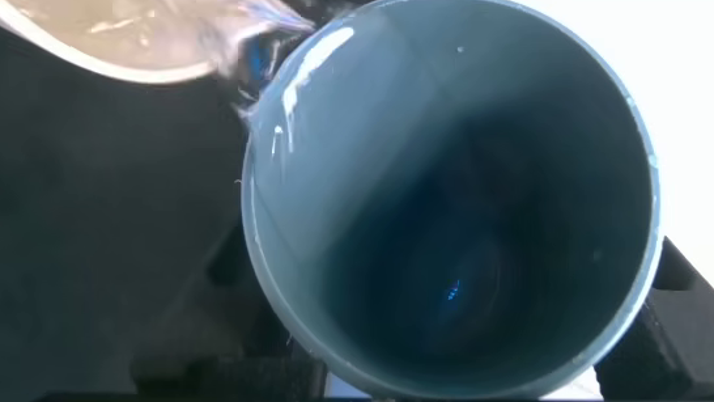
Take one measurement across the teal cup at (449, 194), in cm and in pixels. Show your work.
Actual span ≈ 6.9 cm
Opposite edges: (242, 194), (658, 194)
Apparent span = 658 − 242 = 416 px
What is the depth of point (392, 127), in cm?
10.8
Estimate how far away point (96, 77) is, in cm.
17.6
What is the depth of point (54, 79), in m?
0.164
